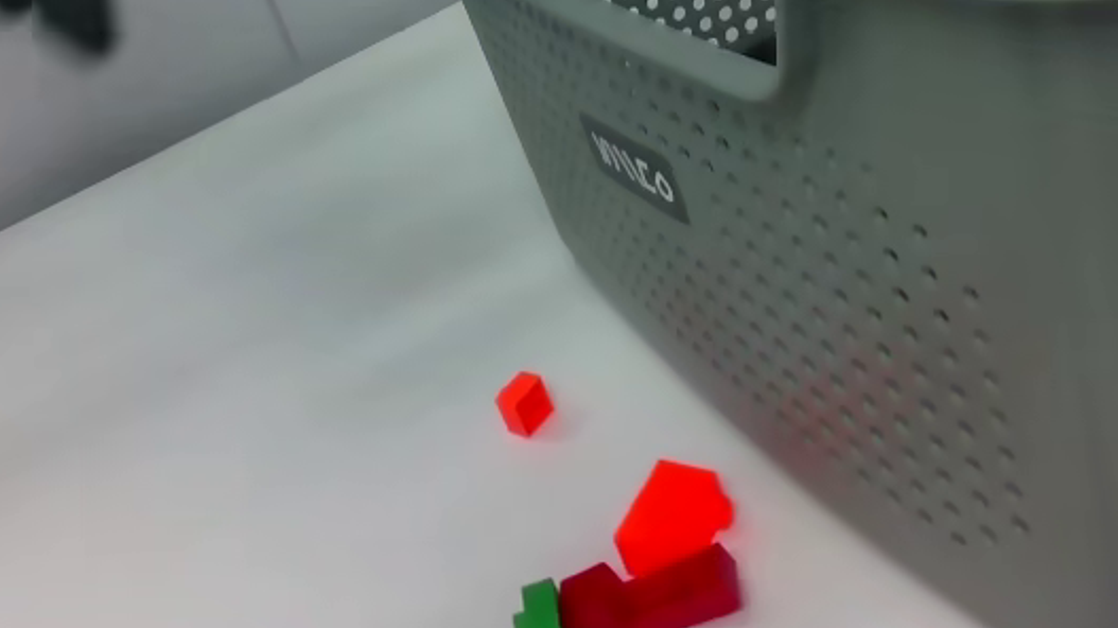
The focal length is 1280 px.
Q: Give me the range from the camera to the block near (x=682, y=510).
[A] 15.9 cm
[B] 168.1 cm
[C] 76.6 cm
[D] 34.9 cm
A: [D] 34.9 cm
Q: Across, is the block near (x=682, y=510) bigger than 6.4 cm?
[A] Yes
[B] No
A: [B] No
